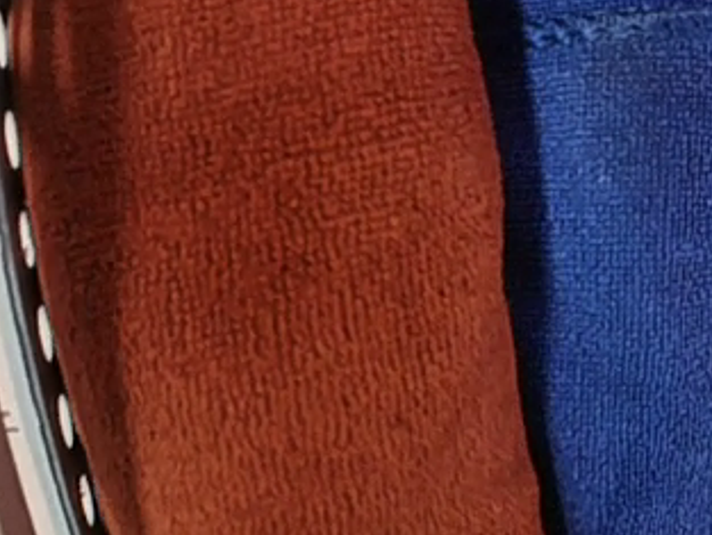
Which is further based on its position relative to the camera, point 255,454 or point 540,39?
point 540,39

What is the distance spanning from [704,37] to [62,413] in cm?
10.7

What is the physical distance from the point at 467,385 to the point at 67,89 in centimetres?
5.9

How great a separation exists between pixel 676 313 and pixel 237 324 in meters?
0.068

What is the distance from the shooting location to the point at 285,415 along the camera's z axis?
0.087 m

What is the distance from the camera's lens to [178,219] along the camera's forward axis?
8.5 cm

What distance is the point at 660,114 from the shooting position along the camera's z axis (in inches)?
4.26

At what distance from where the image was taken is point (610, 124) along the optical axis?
11.1 centimetres

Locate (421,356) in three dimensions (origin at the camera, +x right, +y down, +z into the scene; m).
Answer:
(0.008, 0.010, 0.089)

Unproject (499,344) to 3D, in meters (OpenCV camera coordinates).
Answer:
(0.018, 0.010, 0.099)

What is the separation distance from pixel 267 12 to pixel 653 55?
60 millimetres

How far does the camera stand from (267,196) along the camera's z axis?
0.084m

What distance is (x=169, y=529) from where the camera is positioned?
0.089 meters

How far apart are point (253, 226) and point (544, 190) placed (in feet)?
0.163

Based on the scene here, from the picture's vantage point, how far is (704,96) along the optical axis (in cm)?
10.7

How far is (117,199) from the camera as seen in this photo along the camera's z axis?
0.279ft

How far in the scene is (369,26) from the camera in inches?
3.30

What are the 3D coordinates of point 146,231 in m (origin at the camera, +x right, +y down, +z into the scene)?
(-0.024, -0.004, 0.085)

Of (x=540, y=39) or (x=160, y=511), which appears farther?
(x=540, y=39)

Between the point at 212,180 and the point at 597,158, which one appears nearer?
the point at 212,180

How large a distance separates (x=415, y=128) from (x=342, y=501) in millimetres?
44
